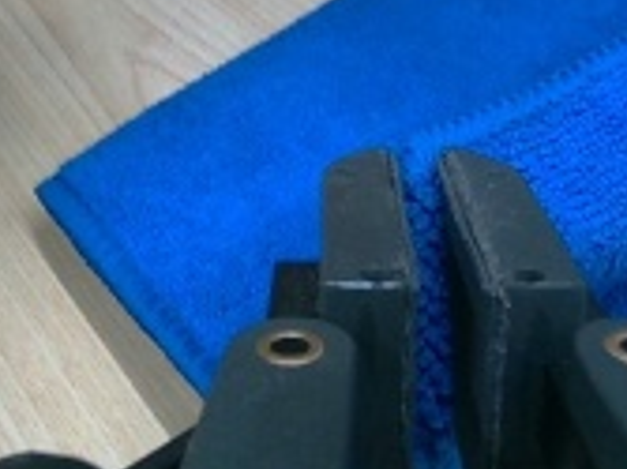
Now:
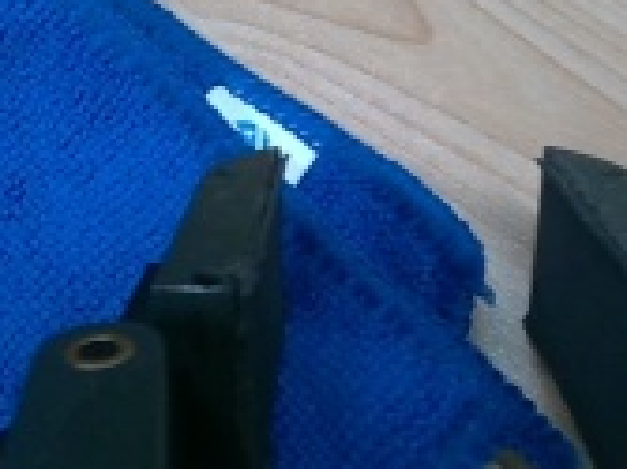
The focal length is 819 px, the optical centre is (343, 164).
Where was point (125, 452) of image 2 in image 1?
on the gripper
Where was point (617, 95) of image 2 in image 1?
out of view
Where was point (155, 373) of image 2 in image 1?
on the gripper
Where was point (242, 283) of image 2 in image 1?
on the gripper
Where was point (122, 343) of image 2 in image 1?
on the gripper
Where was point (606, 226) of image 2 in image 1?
on the gripper
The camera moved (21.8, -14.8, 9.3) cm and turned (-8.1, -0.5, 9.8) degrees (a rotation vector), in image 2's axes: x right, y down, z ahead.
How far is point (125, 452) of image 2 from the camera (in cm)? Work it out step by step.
In image 1: it moves with the camera, so can't triangulate
Depth ≈ 5.5 cm
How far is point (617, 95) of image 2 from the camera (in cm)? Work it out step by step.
In image 1: out of view, so can't triangulate
Depth ≈ 12.3 cm
